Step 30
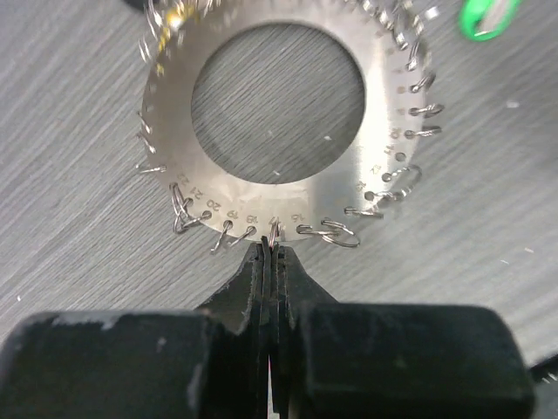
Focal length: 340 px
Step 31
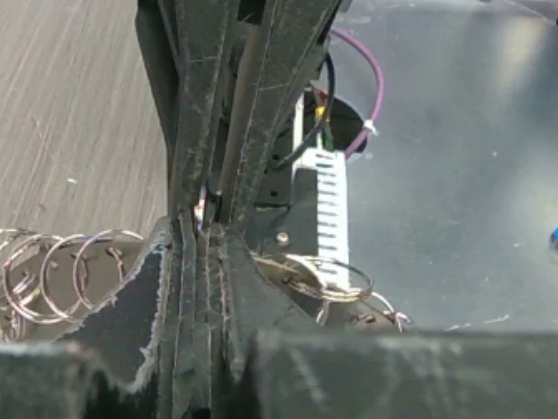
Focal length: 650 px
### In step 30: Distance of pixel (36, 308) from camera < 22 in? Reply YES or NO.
YES.

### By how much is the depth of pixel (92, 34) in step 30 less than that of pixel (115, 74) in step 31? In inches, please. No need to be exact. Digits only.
16

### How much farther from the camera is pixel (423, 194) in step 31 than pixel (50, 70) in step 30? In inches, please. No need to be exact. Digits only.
15

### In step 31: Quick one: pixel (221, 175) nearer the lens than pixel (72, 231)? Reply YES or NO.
YES.

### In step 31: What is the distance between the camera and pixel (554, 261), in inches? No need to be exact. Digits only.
22

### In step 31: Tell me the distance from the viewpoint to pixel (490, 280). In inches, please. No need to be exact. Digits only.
21

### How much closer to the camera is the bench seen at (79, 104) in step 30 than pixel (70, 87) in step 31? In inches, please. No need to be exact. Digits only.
15

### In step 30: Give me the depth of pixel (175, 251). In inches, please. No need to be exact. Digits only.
8

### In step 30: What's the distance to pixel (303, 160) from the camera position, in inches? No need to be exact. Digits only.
8

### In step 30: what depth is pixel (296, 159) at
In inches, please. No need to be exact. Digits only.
8

